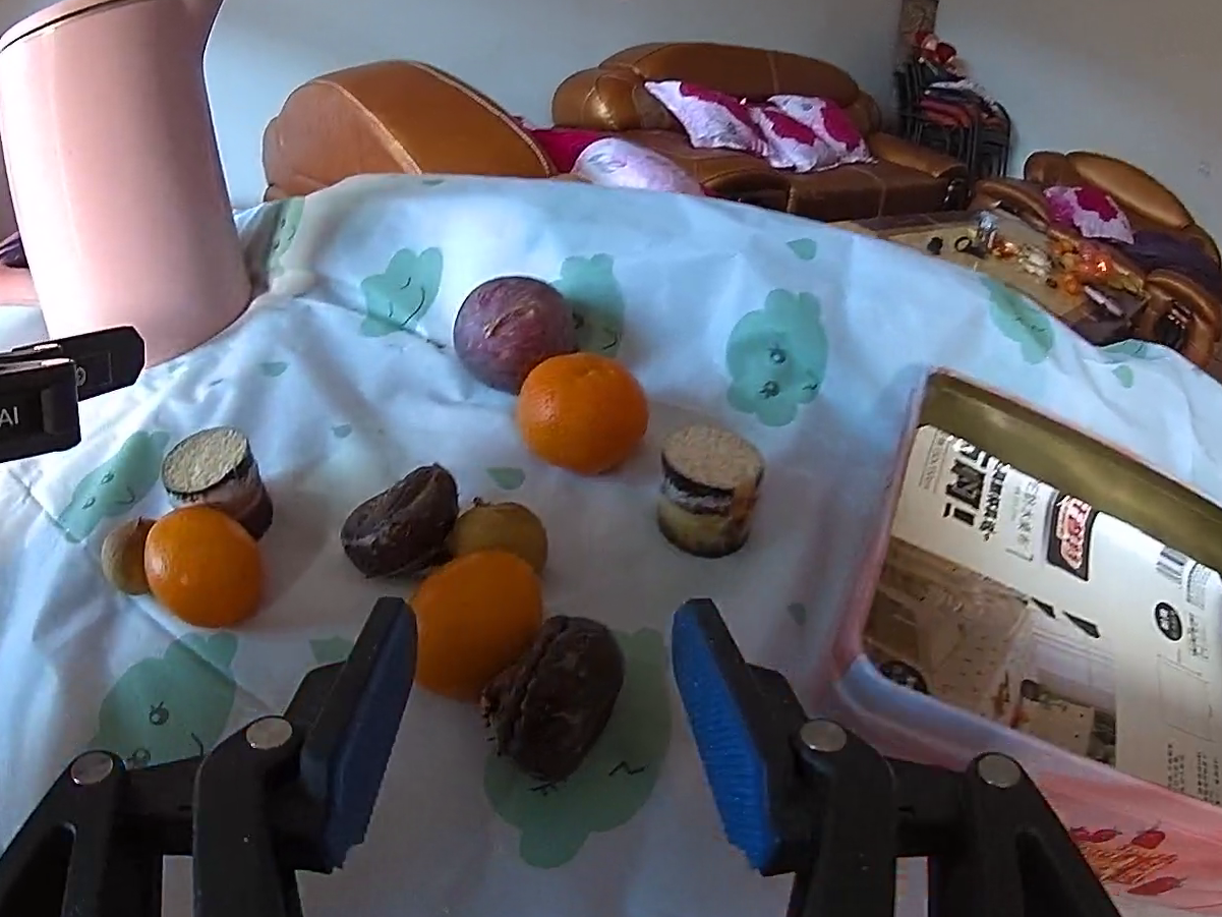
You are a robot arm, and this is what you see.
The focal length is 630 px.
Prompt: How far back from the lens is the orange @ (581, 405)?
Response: I'd estimate 21.4 centimetres.

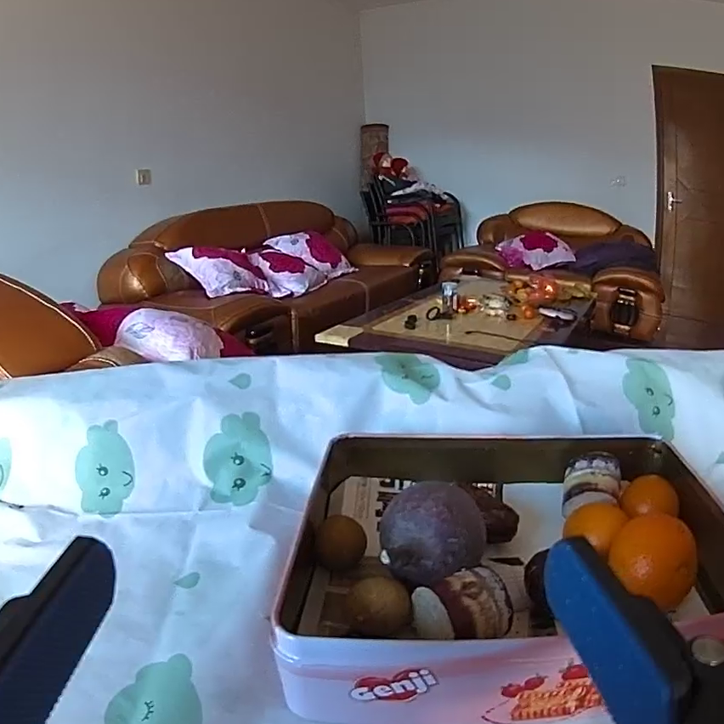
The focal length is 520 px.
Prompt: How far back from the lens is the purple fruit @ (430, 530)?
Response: I'd estimate 20.8 centimetres.

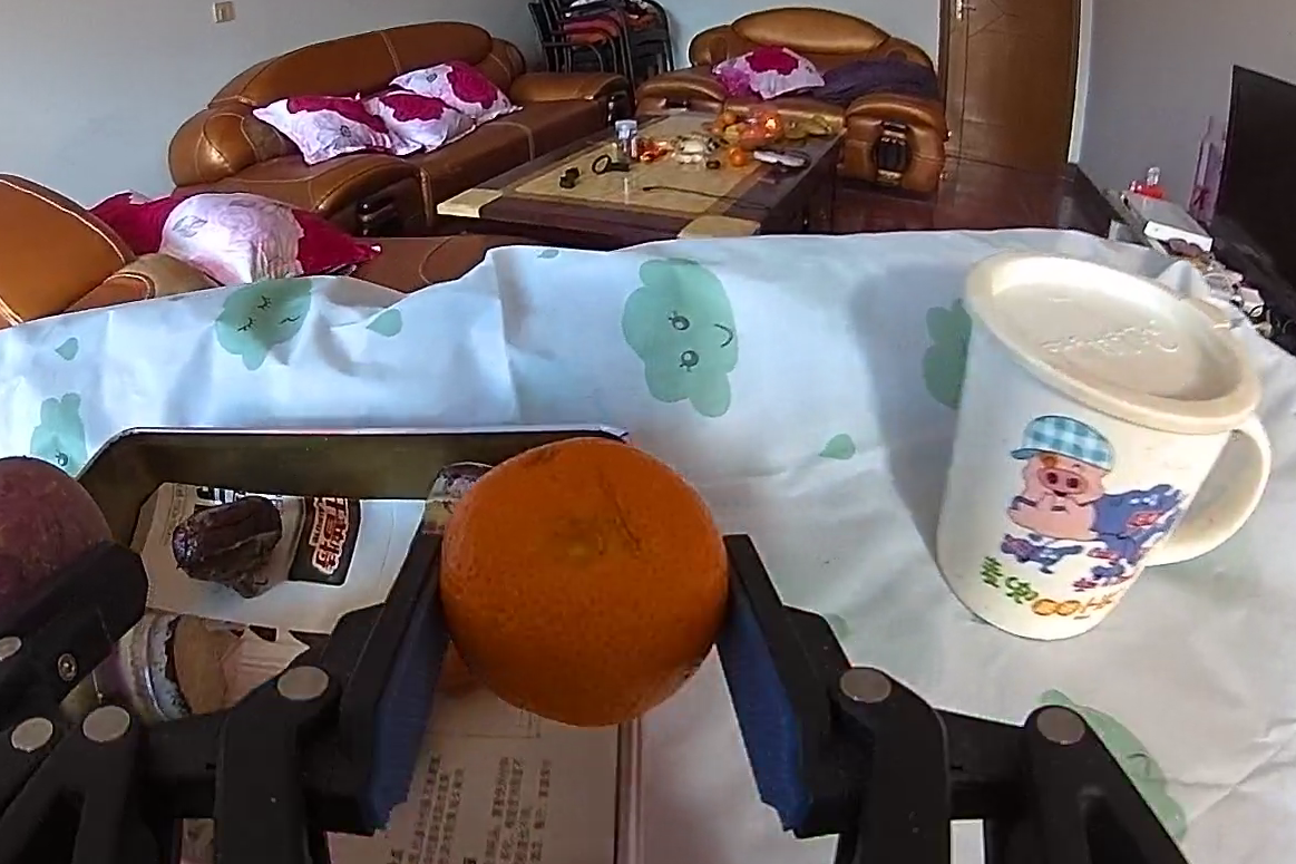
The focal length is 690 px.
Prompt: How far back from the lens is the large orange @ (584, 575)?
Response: I'd estimate 9.4 centimetres.

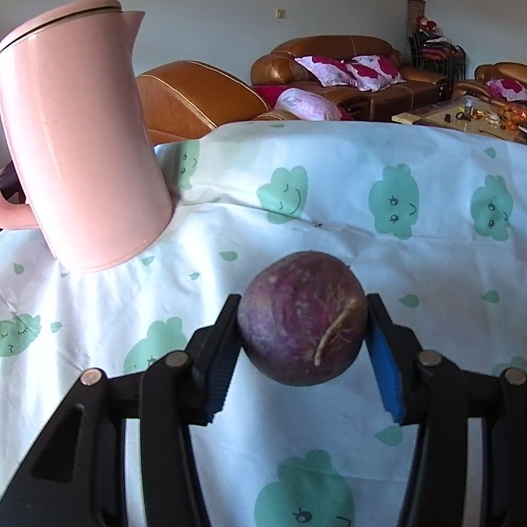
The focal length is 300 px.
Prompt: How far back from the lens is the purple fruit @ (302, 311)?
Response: I'd estimate 8.7 centimetres.

